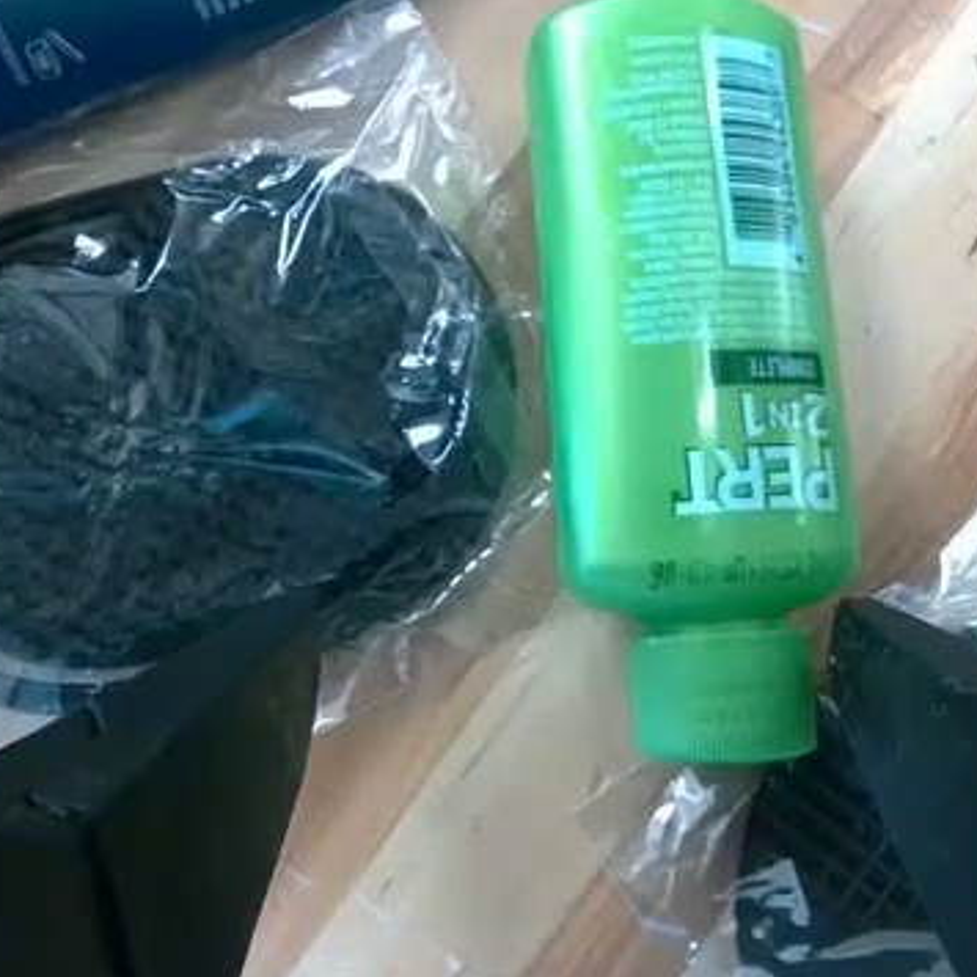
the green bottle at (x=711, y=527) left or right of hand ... right
